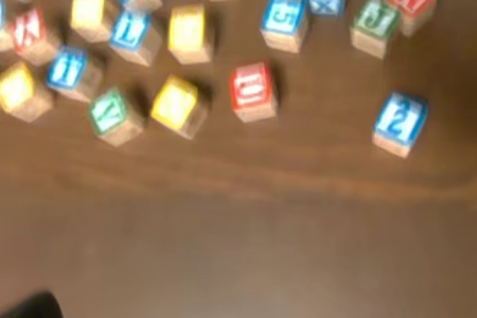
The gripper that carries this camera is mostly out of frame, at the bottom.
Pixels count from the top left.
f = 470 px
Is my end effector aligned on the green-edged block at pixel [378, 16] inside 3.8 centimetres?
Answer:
No
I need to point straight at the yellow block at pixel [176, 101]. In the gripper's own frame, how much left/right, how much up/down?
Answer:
9.0 centimetres left and 5.5 centimetres down
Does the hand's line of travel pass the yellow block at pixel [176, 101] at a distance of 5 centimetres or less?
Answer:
No
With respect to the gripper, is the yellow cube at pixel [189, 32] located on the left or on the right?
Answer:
Left
